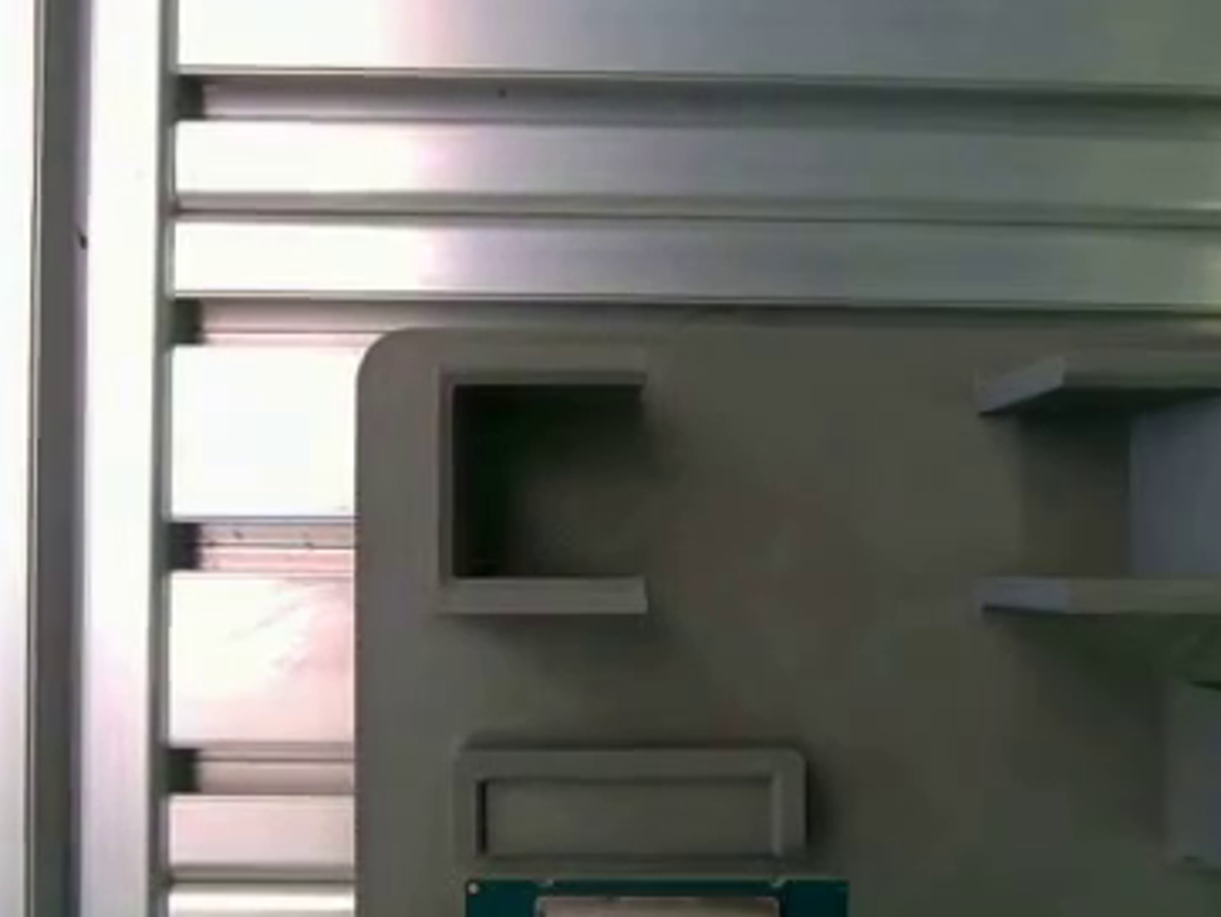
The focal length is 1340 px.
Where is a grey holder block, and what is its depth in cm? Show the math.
Position in the image: (1199, 409)
Opposite edges: (1129, 352), (1129, 611)
Apparent span = 611 - 352 = 259 px
Real span ≈ 3.9 cm
Depth = focal length × real span / apparent span = 1340 × 3.9 / 259 = 20.2 cm
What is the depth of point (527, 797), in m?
0.222
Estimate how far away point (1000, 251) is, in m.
0.240
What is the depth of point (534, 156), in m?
0.239
